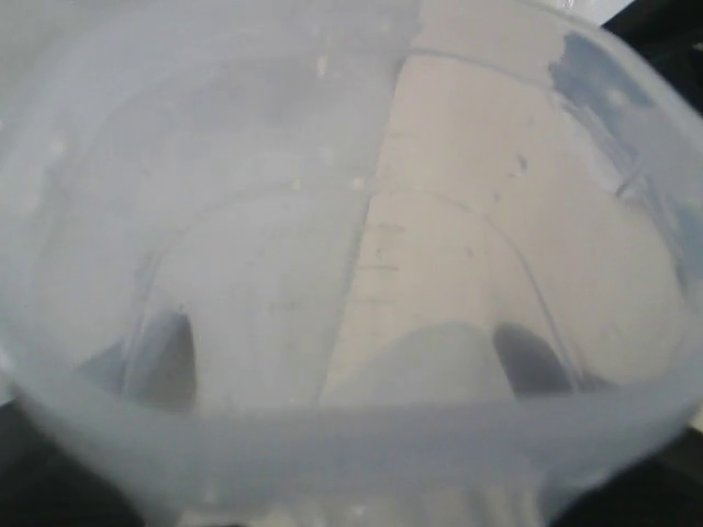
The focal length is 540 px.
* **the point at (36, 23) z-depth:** 40.2 cm
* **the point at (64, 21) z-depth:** 40.2 cm
